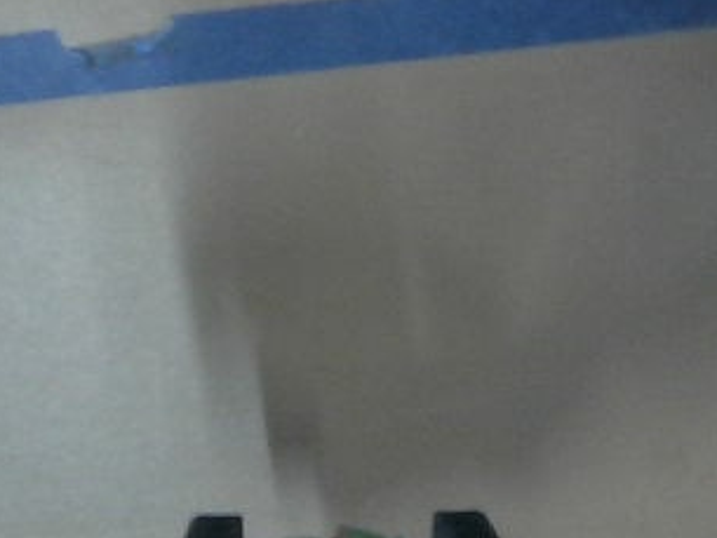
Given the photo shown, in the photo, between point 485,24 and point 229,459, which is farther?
point 229,459

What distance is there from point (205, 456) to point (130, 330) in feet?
0.079

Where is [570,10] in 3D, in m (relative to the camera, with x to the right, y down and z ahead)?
(0.029, -0.036, 0.152)

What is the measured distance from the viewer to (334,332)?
166mm

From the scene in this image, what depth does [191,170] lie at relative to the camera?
15.6 centimetres

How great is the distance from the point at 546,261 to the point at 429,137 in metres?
0.026

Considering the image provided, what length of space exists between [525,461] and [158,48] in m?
0.085

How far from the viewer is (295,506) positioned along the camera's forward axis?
176 millimetres

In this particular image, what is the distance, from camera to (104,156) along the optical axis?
6.09 inches

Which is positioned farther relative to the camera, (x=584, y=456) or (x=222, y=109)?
(x=584, y=456)

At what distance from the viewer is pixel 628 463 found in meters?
0.176

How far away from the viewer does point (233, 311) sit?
16.4 cm

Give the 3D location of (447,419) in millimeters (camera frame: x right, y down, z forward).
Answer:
(13, 23, 172)

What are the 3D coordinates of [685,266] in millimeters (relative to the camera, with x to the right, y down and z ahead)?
(48, -1, 166)

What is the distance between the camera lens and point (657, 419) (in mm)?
174

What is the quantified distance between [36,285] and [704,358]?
3.97 inches

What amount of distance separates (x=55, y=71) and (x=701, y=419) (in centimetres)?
11.0

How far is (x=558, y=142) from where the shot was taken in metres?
0.158

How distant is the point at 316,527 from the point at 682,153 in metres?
0.080

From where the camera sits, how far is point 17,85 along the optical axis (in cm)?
15.0
